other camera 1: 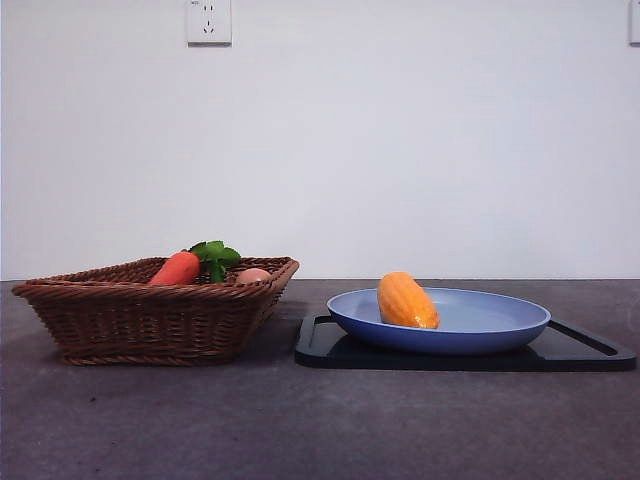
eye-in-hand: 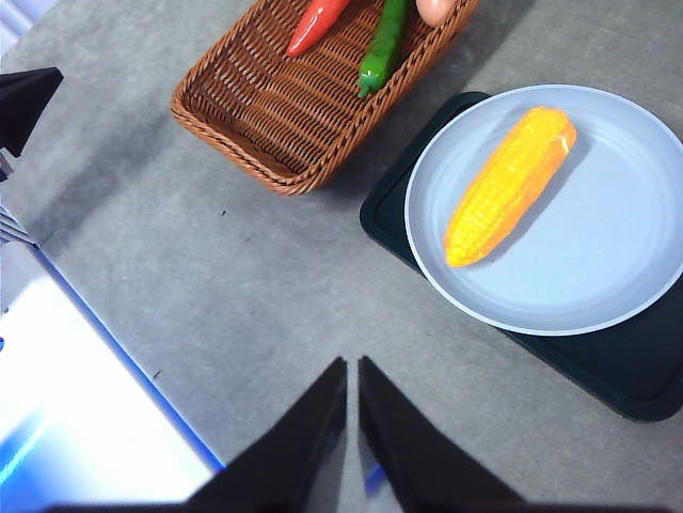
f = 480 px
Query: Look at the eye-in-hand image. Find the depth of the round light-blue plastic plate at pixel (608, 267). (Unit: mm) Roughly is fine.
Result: 336 millimeters
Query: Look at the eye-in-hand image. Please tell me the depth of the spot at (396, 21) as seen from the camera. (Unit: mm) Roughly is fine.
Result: 444 millimeters
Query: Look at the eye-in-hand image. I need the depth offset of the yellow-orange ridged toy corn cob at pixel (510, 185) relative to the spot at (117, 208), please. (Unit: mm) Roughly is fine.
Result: -169 millimeters
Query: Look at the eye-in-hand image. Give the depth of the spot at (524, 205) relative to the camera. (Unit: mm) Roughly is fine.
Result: 344 millimeters
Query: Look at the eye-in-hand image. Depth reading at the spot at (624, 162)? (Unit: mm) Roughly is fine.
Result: 360 millimeters
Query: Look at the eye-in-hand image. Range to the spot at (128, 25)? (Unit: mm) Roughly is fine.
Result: 626 millimeters
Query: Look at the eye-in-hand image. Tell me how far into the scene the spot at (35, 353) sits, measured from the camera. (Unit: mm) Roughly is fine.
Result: 455 millimeters
